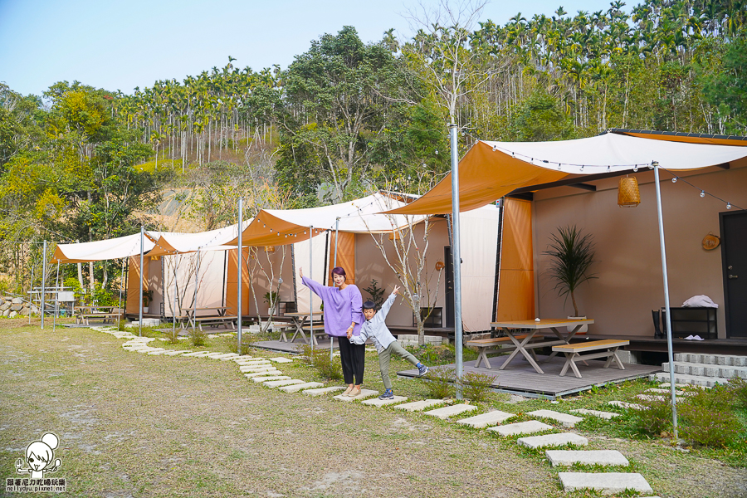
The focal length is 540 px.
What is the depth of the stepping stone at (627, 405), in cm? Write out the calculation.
Opposite edges: (608, 402), (645, 408)
True span ≈ 30.1 cm
Span in pixels = √((645 - 608)² + (408 - 402)²) = 37 px
Distance from the camera = focal length × true span / span in pixels = 540 × 30.1 / 37 = 439.3 cm
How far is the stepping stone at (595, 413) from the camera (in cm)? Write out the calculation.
Opposite edges: (571, 409), (617, 416)
True span ≈ 34.3 cm
Span in pixels = √((617 - 571)² + (416 - 409)²) = 47 px
Distance from the camera = focal length × true span / span in pixels = 540 × 34.3 / 47 = 394.1 cm
